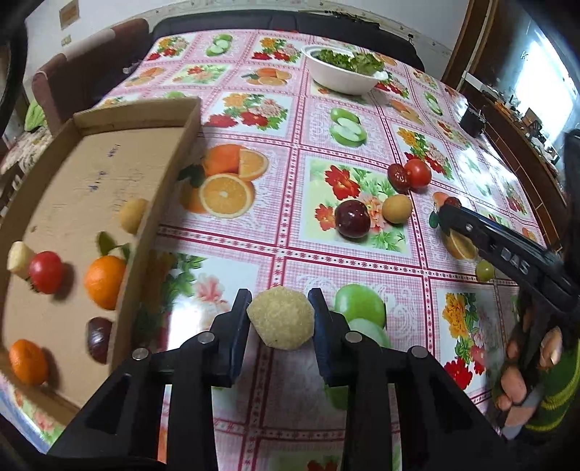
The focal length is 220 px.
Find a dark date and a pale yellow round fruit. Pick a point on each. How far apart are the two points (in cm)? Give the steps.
Dark date: at (98, 338), depth ≈ 8.5 cm
Pale yellow round fruit: at (281, 319), depth ≈ 9.3 cm
Difference in the image plane ≈ 10.4 cm
Depth difference = 9.3 - 8.5 = 0.8 cm
Total distance = √(difference in the image plane² + depth difference²) = √(10.4² + 0.8²) = 10.4 cm
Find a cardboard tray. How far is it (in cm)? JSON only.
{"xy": [159, 195], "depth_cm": 13.3}
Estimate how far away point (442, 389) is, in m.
0.045
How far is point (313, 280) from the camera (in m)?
0.147
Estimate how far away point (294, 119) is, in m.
0.239
